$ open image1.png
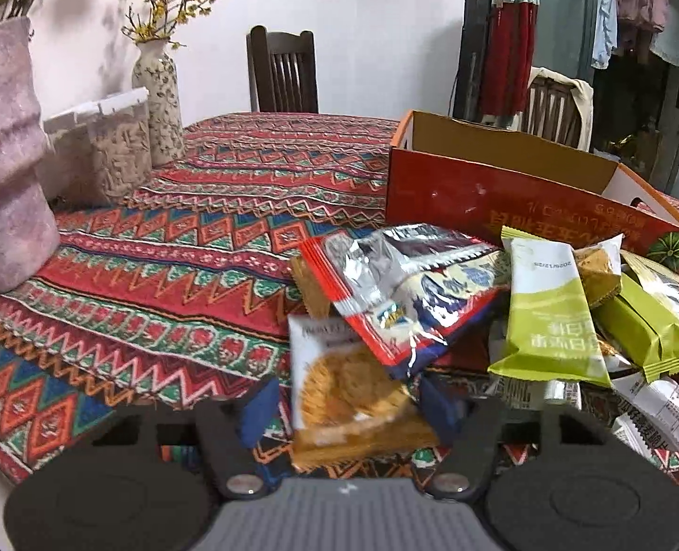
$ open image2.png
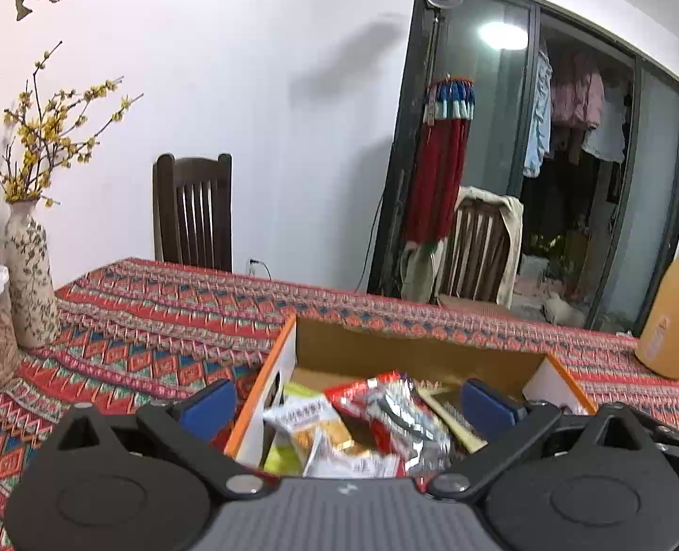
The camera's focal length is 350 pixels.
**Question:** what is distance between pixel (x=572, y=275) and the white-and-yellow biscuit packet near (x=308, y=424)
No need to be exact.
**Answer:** 411 centimetres.

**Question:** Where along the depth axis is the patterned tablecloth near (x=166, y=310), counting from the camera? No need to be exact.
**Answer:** 51 centimetres.

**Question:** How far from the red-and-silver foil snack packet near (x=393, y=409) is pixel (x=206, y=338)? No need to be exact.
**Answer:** 28 centimetres.

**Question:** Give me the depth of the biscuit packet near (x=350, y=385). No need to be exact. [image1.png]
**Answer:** 16 centimetres.

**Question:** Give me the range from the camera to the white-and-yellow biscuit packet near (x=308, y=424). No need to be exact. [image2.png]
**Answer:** 28 centimetres.

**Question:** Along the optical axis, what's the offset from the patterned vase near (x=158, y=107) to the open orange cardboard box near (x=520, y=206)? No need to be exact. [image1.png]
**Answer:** -15 centimetres.

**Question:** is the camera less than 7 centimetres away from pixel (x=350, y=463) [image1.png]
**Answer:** No.

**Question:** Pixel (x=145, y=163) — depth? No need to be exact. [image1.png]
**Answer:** 40 centimetres.

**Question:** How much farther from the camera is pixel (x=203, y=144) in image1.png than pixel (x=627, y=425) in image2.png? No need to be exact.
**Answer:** 47 centimetres.

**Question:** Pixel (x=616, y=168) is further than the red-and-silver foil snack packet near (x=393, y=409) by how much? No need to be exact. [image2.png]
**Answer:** 243 centimetres.

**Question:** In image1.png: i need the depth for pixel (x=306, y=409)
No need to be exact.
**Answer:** 15 centimetres.

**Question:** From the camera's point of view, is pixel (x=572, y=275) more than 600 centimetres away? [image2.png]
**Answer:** No.

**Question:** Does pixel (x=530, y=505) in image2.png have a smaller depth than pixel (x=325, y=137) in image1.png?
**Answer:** Yes.

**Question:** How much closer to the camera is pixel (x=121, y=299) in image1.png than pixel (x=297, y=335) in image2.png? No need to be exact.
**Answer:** 19 centimetres.

